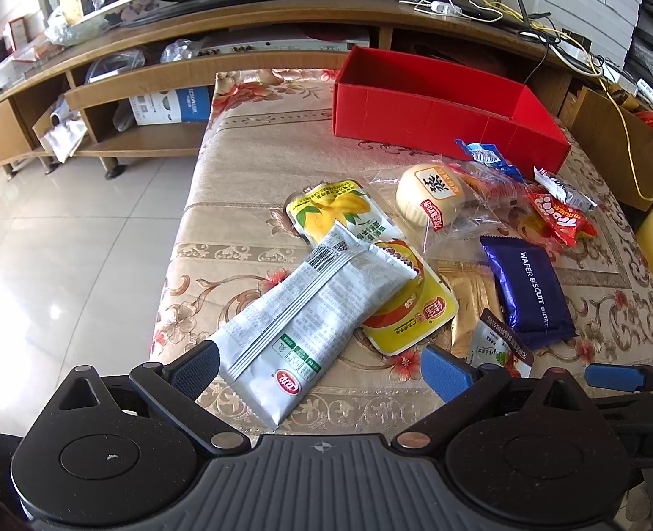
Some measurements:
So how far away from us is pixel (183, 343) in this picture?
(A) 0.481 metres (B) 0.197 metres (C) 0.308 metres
(B)
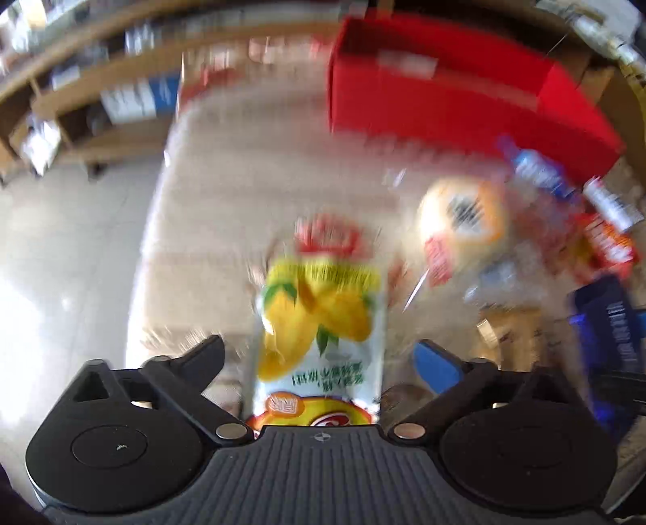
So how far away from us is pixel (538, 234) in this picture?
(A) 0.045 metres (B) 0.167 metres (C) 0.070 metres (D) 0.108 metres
(B)
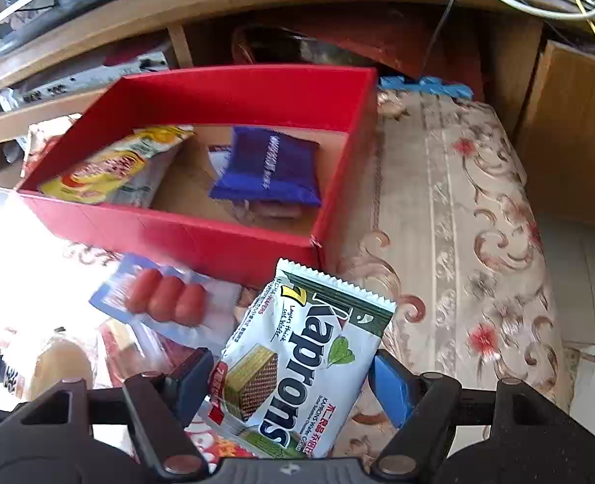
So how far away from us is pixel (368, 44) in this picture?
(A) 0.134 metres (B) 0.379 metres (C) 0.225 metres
(B)
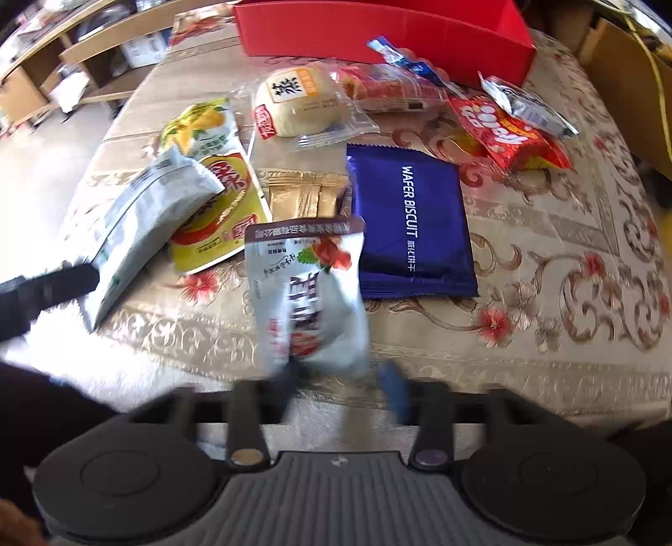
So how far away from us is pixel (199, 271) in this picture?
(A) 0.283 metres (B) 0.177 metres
(B)
